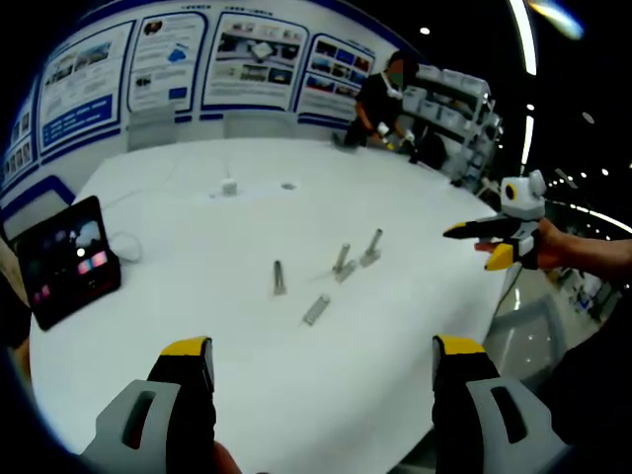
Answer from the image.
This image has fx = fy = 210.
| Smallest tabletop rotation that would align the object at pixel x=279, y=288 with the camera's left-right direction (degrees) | 76° |
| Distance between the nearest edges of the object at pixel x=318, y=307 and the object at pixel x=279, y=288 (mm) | 45 mm |
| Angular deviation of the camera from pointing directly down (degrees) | 54° |
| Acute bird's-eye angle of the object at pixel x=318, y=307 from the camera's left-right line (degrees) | 53° |
